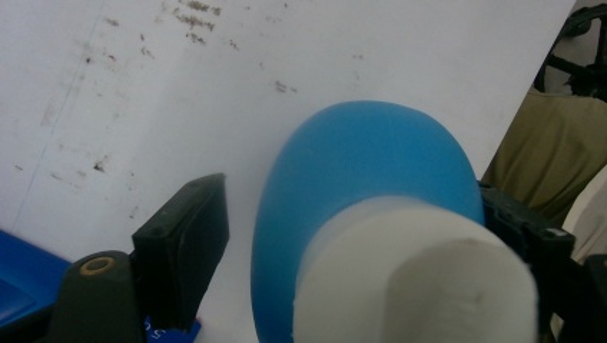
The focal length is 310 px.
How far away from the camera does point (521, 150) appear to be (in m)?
0.35

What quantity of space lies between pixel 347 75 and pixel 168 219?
17.8 centimetres

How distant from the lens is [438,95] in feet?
0.74

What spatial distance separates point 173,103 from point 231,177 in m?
0.07

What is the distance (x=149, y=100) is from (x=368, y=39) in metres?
0.16

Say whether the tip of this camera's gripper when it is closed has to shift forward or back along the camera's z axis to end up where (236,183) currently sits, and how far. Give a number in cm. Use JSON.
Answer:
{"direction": "forward", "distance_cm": 11.4}

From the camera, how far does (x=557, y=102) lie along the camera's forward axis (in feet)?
1.16

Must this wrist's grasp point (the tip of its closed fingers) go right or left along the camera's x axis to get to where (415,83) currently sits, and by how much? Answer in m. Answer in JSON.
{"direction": "right", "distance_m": 0.071}

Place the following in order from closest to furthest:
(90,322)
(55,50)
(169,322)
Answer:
1. (90,322)
2. (169,322)
3. (55,50)

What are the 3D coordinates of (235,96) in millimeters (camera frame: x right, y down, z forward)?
(-49, -54, 222)

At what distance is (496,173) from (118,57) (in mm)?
398

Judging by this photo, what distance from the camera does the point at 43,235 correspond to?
0.23 metres

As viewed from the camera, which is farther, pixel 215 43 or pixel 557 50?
pixel 557 50

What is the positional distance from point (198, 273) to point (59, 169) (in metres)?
0.21

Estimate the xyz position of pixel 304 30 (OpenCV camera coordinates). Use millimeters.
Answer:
(0, -100, 219)

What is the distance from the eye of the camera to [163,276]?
0.232 ft

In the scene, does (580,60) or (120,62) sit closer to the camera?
(120,62)

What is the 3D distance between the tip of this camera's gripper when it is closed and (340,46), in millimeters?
145

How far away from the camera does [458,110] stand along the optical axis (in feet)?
0.74

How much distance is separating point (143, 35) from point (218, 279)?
18.5cm

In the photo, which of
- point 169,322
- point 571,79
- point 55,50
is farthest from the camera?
point 571,79

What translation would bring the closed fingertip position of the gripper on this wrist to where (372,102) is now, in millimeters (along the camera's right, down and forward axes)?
(39, -57, 107)

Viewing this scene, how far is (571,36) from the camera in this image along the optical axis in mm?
829

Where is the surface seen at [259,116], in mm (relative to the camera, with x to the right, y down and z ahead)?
(-32, -40, 224)

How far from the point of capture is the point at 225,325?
0.24m

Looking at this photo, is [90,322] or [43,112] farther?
[43,112]

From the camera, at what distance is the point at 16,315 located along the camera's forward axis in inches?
6.75
